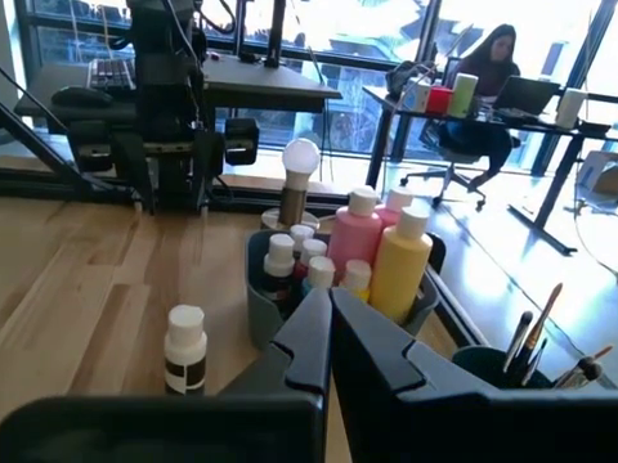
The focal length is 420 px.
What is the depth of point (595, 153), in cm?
381.9
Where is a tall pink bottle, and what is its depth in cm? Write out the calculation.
Location: (357, 225)
Edges: (332, 228), (379, 239)
Apparent size = √((379 - 332)² + (239 - 228)²) = 48 px
Physical size ≈ 4.9 cm
Depth = focal length · physical size / apparent size = 420 · 4.9 / 48 = 42.9 cm
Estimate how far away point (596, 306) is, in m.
2.25
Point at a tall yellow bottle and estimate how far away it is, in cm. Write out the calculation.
Location: (406, 245)
Edges: (378, 257), (423, 271)
Apparent size = √((423 - 378)² + (271 - 257)²) = 47 px
Physical size ≈ 4.7 cm
Depth = focal length · physical size / apparent size = 420 · 4.7 / 47 = 42.0 cm
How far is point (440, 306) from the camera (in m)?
0.54
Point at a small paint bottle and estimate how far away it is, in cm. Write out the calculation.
Location: (186, 340)
Edges: (165, 349), (205, 349)
Apparent size = 205 - 165 = 40 px
Physical size ≈ 3.1 cm
Depth = focal length · physical size / apparent size = 420 · 3.1 / 40 = 32.5 cm
